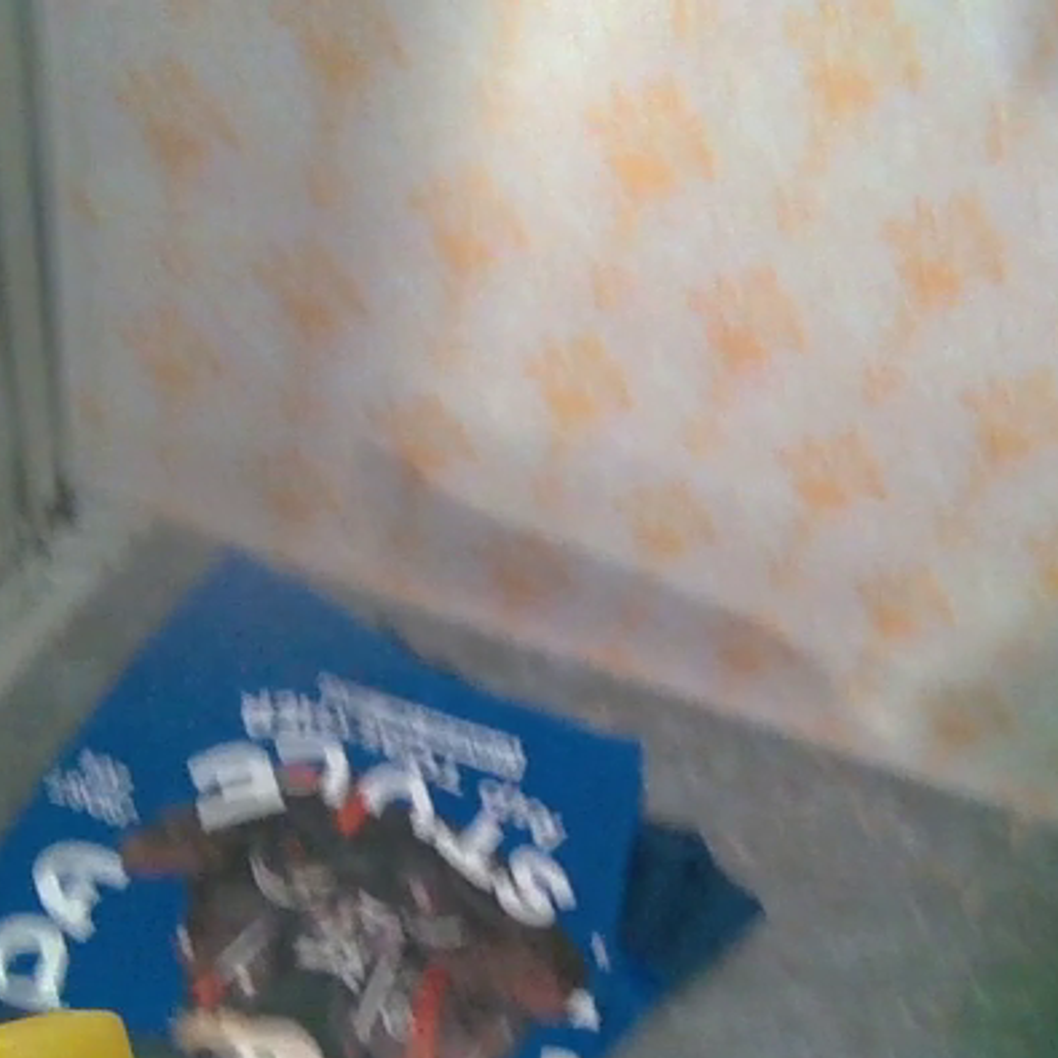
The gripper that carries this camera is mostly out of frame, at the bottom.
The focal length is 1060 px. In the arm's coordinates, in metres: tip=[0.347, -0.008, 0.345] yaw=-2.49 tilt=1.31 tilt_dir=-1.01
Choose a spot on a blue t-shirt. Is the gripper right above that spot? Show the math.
Blue t-shirt: pixel (330, 858)
Going straight down, the gripper lands: below the image
Offset right in the image ≈ -0.042 m
Offset up in the image ≈ 0.203 m
Image right, in the arm's axes = (cos(yaw), sin(yaw)) = (cos(-2.49), sin(-2.49)) = (-0.795, -0.606)
Image up, in the arm's axes = (-sin(yaw), cos(yaw)) = (0.606, -0.795)
Move = offset right × image right + offset up × image up = -0.042 × (-0.795, -0.606) + 0.203 × (0.606, -0.795) = (0.156, -0.136) m
Goal = tip + move = (0.347, -0.008) + (0.156, -0.136) = (0.503, -0.144) m
Distance to move = √(0.156² + (-0.136)²) = 0.207 m
Lined up (within 0.02 m)? 0.207 ≥ 0.02, so no
